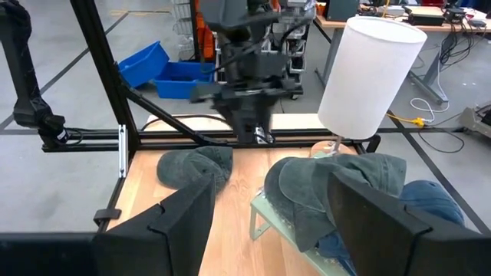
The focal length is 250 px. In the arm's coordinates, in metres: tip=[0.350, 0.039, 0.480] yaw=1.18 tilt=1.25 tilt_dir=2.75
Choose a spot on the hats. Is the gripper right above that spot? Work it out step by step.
Hats: at (305, 187)
Spot straight below the gripper: below the image
Gap right in the image ≈ 0.093 m
Gap up in the image ≈ 0.212 m
Image right, in the arm's axes = (cos(yaw), sin(yaw)) = (cos(1.18), sin(1.18)) = (0.381, 0.925)
Image up, in the arm's axes = (-sin(yaw), cos(yaw)) = (-0.925, 0.381)
Move = gap right × image right + gap up × image up = 0.093 × (0.381, 0.925) + 0.212 × (-0.925, 0.381) = (-0.161, 0.167) m
New position = tip + move = (0.350, 0.039) + (-0.161, 0.167) = (0.189, 0.206) m
Length of the move = √((-0.161)² + 0.167²) = 0.232 m
Lined up (within 0.02 m)? 0.232 ≥ 0.02, so no
